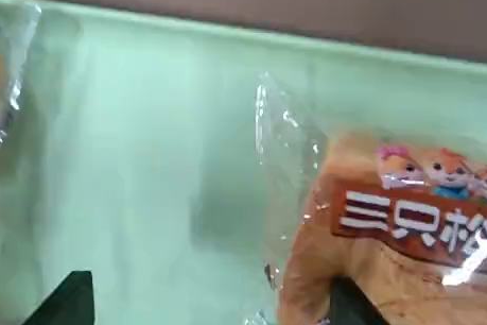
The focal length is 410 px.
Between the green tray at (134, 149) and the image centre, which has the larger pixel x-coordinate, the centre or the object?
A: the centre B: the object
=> A: the centre
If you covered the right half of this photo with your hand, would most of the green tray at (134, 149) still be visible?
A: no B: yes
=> B: yes
